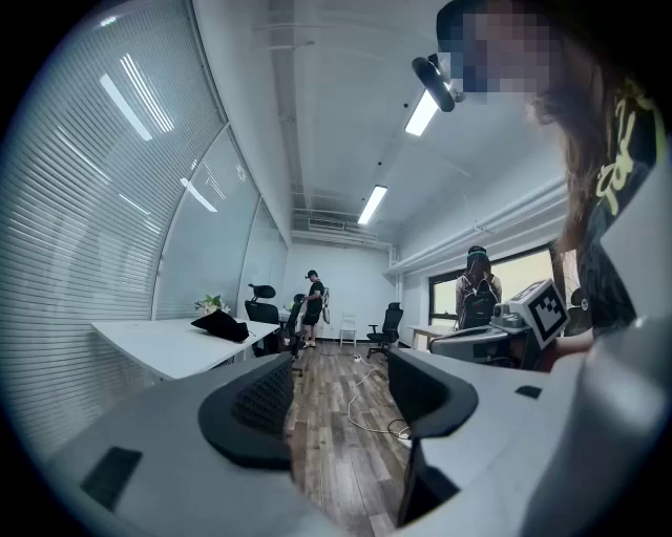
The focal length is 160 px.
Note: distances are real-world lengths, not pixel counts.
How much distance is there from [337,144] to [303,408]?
3.51m

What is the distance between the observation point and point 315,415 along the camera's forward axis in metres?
1.10

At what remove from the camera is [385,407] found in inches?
49.54

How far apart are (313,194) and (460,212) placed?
3.07 m

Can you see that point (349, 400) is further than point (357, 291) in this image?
No

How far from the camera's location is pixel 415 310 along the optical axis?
3497 millimetres

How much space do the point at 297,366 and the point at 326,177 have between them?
347.7 centimetres

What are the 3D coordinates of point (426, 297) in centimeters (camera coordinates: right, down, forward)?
(204.4, 63.6, 338.5)

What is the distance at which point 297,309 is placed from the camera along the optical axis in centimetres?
247.0

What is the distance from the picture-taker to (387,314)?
3.34m

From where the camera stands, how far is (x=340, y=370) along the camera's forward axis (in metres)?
2.19

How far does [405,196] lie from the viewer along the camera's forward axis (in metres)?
3.00

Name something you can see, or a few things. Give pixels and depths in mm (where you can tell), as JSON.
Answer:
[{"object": "white desk", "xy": [158, 351]}, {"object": "black bag", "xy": [221, 325], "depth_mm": 684}]

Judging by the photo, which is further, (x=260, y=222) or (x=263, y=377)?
(x=260, y=222)

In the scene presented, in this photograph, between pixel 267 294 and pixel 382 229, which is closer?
pixel 267 294

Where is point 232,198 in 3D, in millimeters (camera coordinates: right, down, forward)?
(-1072, -721, 1334)

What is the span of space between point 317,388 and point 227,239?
1.93 metres

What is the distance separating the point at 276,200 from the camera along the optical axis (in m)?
2.61
